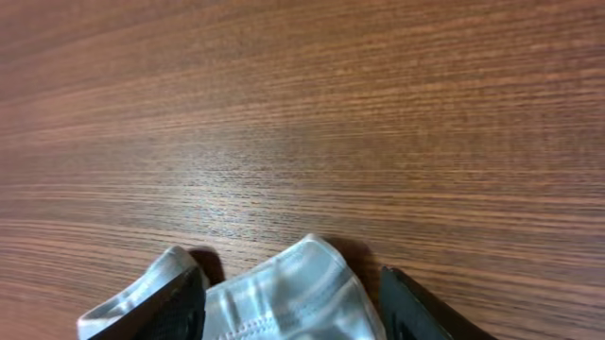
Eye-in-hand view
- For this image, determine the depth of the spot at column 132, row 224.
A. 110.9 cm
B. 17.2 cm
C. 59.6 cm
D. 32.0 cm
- B. 17.2 cm
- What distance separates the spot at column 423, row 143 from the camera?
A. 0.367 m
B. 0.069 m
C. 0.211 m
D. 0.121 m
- D. 0.121 m
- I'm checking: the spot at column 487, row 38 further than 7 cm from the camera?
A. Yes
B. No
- A. Yes
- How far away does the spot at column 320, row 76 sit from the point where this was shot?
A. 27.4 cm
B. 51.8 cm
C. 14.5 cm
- C. 14.5 cm
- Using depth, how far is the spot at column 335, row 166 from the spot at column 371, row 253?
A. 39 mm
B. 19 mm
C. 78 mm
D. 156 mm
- A. 39 mm
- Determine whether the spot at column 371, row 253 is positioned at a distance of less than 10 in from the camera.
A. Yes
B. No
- A. Yes
